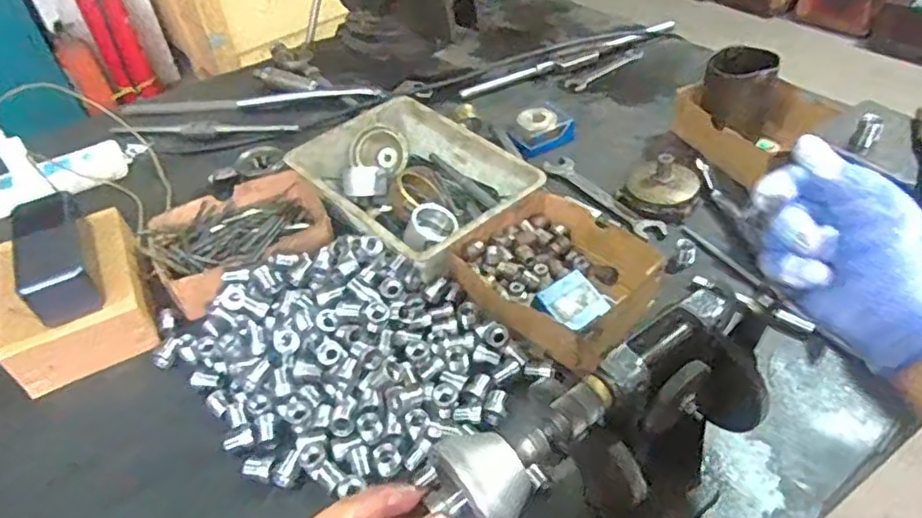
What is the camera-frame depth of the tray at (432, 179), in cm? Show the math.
Opposite edges: (284, 158), (545, 181)
Real size across the view ≈ 28.4 cm
Apparent size = √((545 - 284)² + (181 - 158)²) = 262 px
Focal length ≈ 640 px
Depth = focal length × real size / apparent size = 640 × 28.4 / 262 = 69.4 cm
